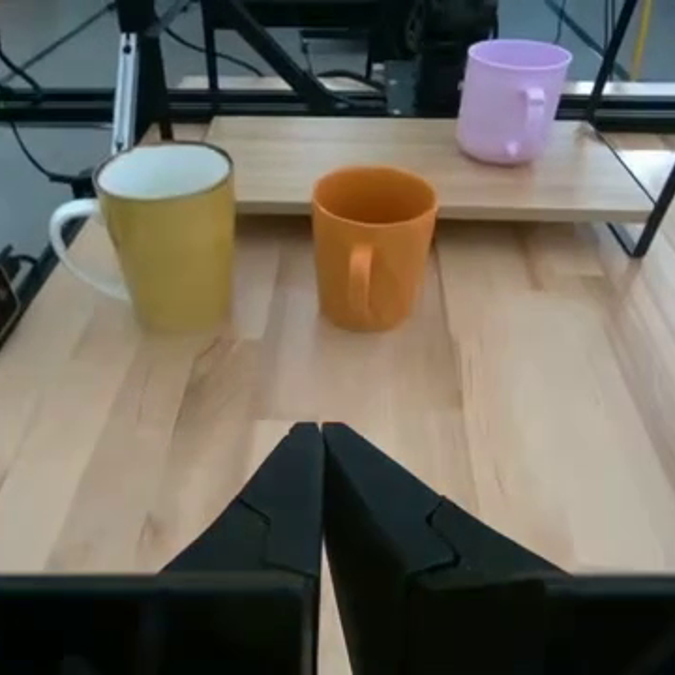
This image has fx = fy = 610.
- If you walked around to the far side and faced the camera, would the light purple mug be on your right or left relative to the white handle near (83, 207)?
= left
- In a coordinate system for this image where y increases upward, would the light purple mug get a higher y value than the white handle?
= yes
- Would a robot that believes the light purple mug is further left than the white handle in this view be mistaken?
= yes
